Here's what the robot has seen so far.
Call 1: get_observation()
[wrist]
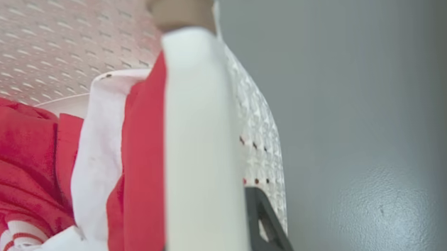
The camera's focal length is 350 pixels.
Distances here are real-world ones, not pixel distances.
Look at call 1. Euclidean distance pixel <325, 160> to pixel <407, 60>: 0.072 meters.
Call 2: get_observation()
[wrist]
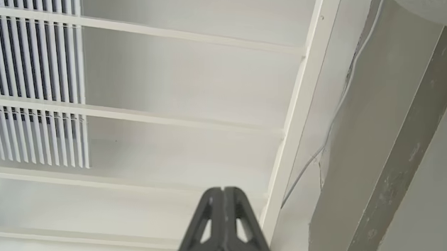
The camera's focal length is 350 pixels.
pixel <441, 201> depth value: 0.644 meters.
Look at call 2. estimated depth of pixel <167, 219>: 1.022 meters.
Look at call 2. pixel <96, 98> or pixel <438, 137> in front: Pixel <438, 137>.
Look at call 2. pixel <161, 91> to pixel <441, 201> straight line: 0.749 meters.
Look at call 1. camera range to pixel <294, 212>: 0.204 meters.
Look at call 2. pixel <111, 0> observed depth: 0.933 meters.
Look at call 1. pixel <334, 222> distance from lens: 0.197 meters.
